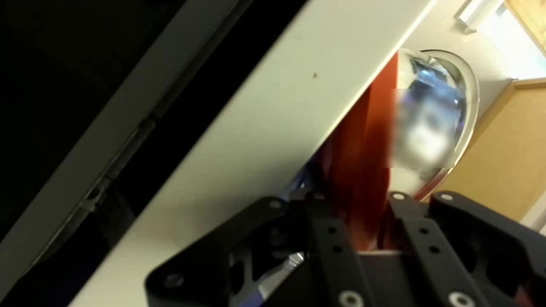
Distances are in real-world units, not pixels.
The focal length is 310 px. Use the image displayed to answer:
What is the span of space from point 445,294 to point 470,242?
0.044 metres

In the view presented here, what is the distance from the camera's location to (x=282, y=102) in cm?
12.6

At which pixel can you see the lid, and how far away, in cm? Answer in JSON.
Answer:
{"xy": [373, 128], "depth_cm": 12.8}

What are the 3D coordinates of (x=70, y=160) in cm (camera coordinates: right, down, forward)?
(-10.8, 0.3, 16.6)

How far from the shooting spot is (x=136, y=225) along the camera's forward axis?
0.127m

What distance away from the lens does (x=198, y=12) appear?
16.4 centimetres

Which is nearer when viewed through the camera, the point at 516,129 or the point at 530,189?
the point at 530,189

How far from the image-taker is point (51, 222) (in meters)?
0.170

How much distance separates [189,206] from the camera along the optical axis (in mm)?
128

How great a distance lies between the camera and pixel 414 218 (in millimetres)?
106

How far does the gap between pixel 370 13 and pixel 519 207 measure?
0.648m

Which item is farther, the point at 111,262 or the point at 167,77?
the point at 167,77

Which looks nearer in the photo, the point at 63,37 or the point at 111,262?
the point at 111,262

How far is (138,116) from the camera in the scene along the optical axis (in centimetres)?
16.7

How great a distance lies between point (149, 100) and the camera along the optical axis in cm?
16.6

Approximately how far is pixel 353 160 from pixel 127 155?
13.3 cm

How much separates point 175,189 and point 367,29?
0.332 ft

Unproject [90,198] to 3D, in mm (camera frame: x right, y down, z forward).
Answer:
(-109, 26, 185)
